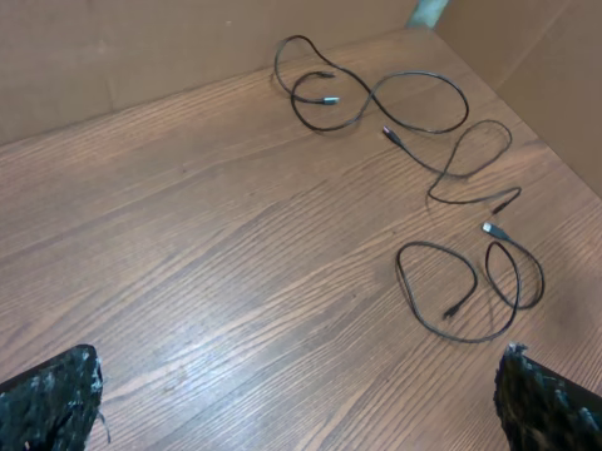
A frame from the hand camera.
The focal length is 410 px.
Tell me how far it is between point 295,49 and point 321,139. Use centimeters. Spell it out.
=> Twenty centimetres.
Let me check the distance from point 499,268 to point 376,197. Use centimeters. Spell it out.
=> Twenty-three centimetres.
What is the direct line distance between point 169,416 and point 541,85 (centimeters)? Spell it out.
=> Eighty-nine centimetres.
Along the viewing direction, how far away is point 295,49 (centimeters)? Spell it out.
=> Seventy-seven centimetres.
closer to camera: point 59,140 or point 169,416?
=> Point 169,416.
